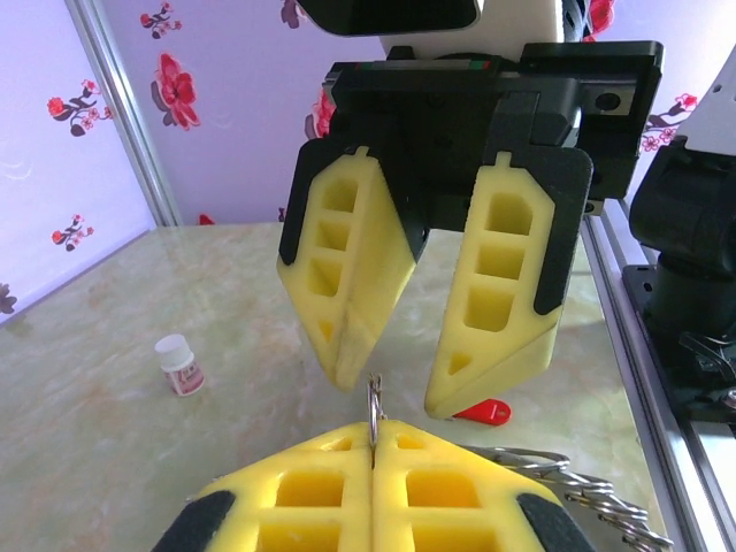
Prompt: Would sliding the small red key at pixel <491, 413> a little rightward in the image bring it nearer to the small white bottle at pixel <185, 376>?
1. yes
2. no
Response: 2

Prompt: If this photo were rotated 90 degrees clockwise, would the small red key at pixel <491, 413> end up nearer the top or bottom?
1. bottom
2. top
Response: 1

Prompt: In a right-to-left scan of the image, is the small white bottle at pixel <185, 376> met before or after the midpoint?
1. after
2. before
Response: 1

